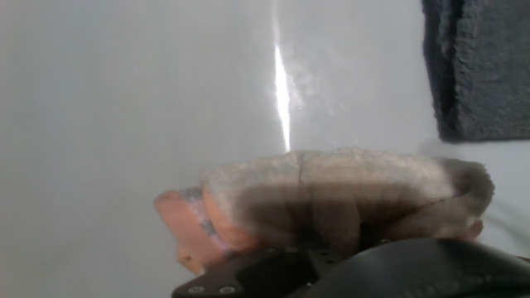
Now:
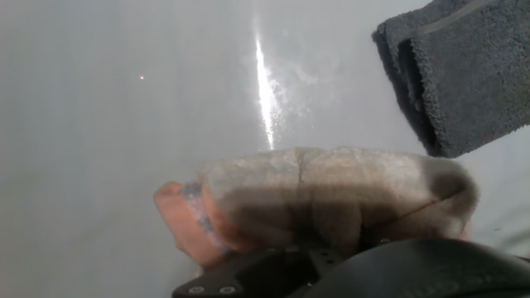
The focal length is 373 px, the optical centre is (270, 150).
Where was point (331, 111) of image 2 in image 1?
[374, 107]
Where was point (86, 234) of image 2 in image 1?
[44, 263]
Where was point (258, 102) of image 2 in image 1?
[275, 93]
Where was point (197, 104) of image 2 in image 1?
[192, 95]
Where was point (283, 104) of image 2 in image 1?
[308, 97]
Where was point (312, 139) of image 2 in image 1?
[347, 145]
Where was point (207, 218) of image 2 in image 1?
moved
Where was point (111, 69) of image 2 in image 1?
[80, 46]
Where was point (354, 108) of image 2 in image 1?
[406, 104]
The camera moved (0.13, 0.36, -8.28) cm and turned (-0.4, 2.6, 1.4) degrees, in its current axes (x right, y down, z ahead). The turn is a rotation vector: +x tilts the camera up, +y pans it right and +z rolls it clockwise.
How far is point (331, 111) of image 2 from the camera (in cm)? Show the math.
Match in image 1: (374, 107)
Lens distortion: small
Without the rotation = (374, 107) rotated by (0.4, -2.6, -1.4) degrees = (355, 103)
Disparity in x = 355 - 331 = 24 px
Pixels from centre = 355 - 270 = 85 px
Depth = (focal length * move right - pixels from centre * move ahead) / disparity = (373 * 0.13 - 85 * (-8.28)) / 24 = (48.49 - (-703.8)) / 24 = 752.29 / 24 = 31.3 cm
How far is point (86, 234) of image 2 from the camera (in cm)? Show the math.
Match in image 1: (44, 263)
Lens distortion: small
Without the rotation = (44, 263) rotated by (0.4, -2.6, -1.4) degrees = (24, 269)
Disparity in x = 24 - 86 = -62 px
Pixels from centre = 24 - 270 = -246 px
Depth = (focal length * move right - pixels from centre * move ahead) / disparity = (373 * 0.13 - (-246) * (-8.28)) / (-62) = (48.49 - 2036.88) / (-62) = -1988.39 / (-62) = 32.1 cm
